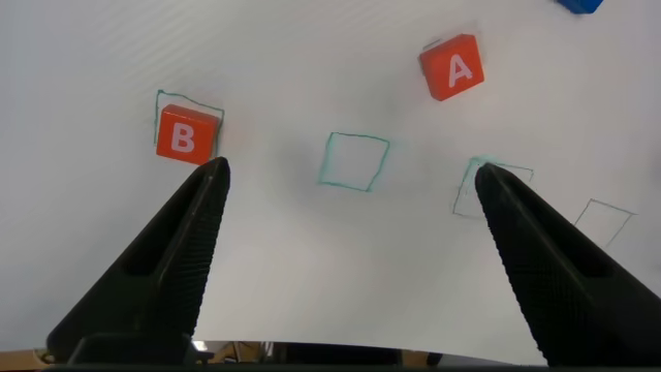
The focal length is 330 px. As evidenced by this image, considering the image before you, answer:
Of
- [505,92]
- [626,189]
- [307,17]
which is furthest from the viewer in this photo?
[626,189]

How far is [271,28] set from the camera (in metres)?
0.192

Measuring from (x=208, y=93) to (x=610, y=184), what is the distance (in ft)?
1.051

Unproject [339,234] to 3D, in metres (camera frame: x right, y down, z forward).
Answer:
(0.012, 0.039, 0.262)

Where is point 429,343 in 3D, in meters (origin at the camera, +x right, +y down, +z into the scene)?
(0.106, 0.160, 0.335)

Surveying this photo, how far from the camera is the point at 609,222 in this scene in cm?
29.2

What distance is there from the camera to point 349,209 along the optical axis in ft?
0.830

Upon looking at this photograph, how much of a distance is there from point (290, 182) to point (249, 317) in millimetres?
135

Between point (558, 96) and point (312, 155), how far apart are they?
177 millimetres

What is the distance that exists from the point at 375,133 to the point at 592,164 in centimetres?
18.2

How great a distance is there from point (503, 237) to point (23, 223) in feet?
0.950

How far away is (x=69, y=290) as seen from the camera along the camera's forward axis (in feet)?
0.835

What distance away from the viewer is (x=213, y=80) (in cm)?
20.1

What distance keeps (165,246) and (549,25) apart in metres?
0.250

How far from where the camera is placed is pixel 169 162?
22.0 cm

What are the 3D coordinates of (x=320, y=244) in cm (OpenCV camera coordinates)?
(-0.3, 4.7, 26.4)

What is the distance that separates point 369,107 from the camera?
8.64 inches

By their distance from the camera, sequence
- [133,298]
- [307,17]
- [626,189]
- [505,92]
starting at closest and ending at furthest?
[133,298], [307,17], [505,92], [626,189]

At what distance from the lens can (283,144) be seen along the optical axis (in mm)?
224

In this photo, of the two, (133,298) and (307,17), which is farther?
(307,17)

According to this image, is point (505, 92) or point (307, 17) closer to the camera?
point (307, 17)

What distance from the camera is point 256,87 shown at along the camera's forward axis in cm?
20.5

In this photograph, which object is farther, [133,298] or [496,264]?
[496,264]
